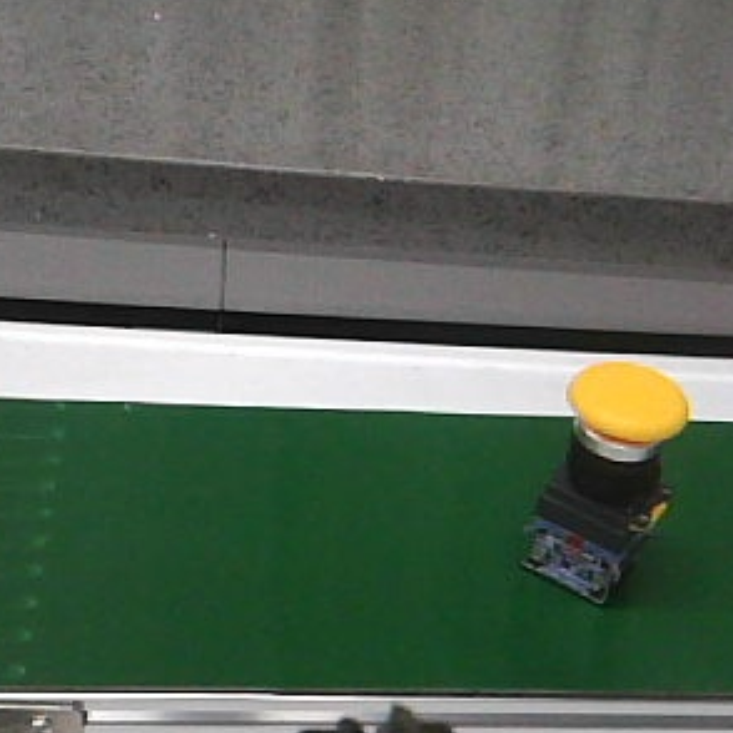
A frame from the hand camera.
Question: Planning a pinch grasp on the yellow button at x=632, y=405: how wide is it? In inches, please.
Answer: The physical width of the yellow button at x=632, y=405 comes out to 1.4 inches.

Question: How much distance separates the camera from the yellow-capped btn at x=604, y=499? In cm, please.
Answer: The range from the camera to the yellow-capped btn at x=604, y=499 is 39.0 centimetres.

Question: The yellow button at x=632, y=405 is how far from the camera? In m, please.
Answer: The yellow button at x=632, y=405 has a depth from the camera of 0.382 metres.

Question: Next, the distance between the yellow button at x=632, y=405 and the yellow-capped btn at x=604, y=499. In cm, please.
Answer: The direct distance between the yellow button at x=632, y=405 and the yellow-capped btn at x=604, y=499 works out to 3.1 centimetres.

